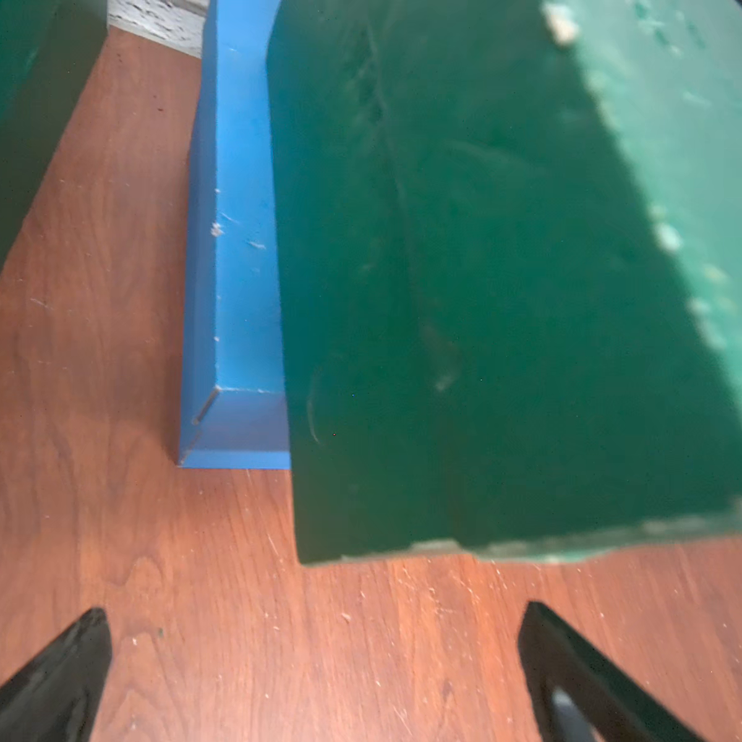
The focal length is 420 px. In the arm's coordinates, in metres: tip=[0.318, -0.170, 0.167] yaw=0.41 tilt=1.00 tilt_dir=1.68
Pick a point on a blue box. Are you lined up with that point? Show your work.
Blue box: at (232, 257)
Going straight down, the gripper lands at: (195, 608)
Gap right in the image ≈ -0.023 m, after correcting for the viewing angle (in raw pixels, the point is right of the landing spot)
Gap up in the image ≈ 0.119 m
Image right, in the arm's axes = (cos(yaw), sin(yaw)) = (cos(0.41), sin(0.41)) = (0.917, 0.399)
Image up, in the arm's axes = (-sin(yaw), cos(yaw)) = (-0.399, 0.917)
Move = gap right · image right + gap up · image up = -0.023 · (0.917, 0.399) + 0.119 · (-0.399, 0.917) = (-0.069, 0.100) m
Goal = tip + move = (0.318, -0.170) + (-0.069, 0.100) = (0.249, -0.070) m
Distance to move = √((-0.069)² + 0.100²) = 0.121 m
Lined up (within 0.02 m)? 0.121 ≥ 0.02, so no
